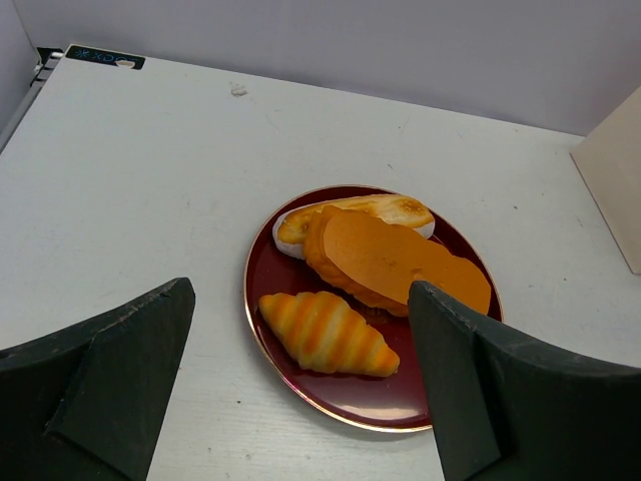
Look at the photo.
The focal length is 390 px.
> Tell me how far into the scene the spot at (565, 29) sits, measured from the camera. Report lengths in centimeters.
61 cm
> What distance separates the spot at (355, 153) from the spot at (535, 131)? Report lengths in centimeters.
39 cm
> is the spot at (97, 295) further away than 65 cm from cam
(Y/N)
N
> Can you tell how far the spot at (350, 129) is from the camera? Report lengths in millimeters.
626 mm
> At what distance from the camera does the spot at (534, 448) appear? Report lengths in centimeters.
7 cm
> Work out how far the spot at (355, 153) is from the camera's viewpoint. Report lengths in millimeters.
597 mm
